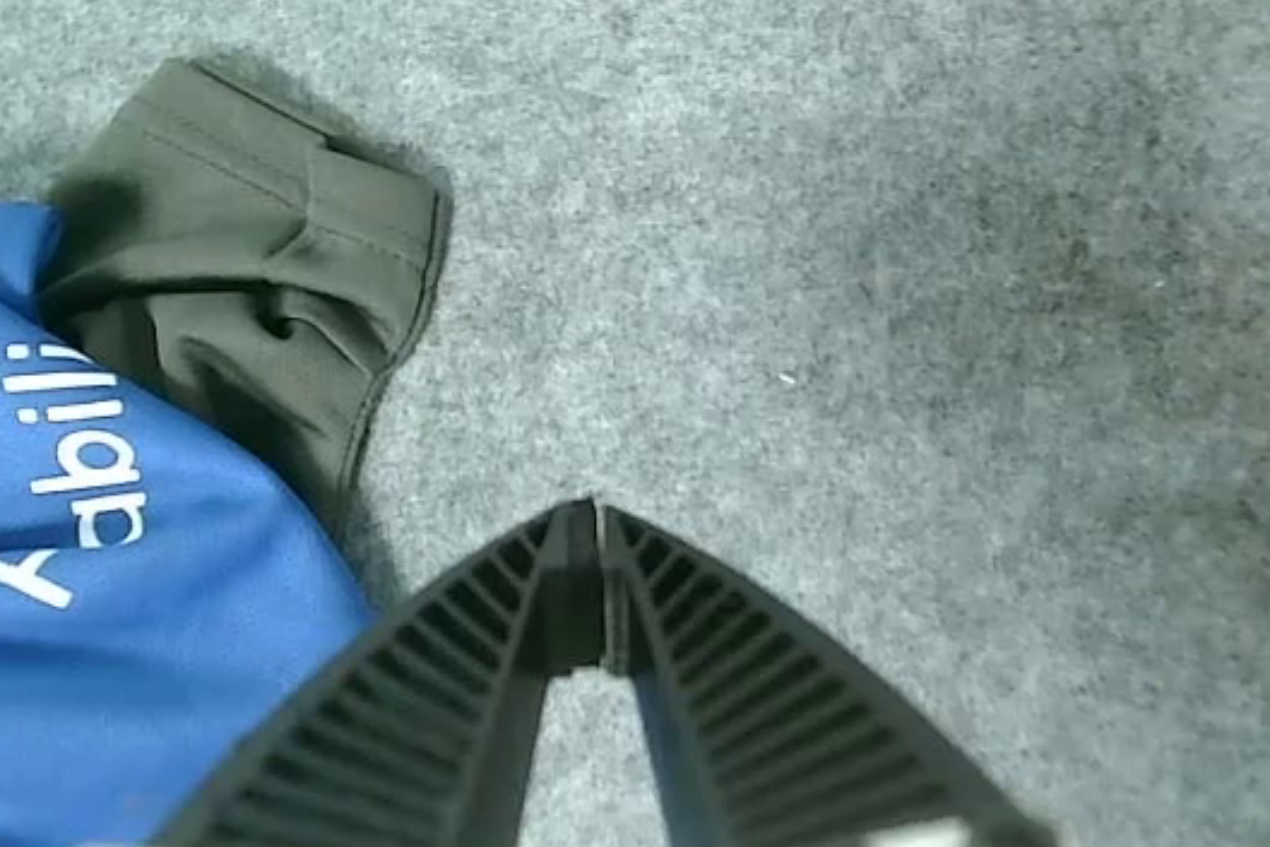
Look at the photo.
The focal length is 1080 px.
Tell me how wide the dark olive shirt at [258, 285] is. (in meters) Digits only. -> 0.08
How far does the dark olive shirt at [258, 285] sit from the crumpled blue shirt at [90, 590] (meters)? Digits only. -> 0.07
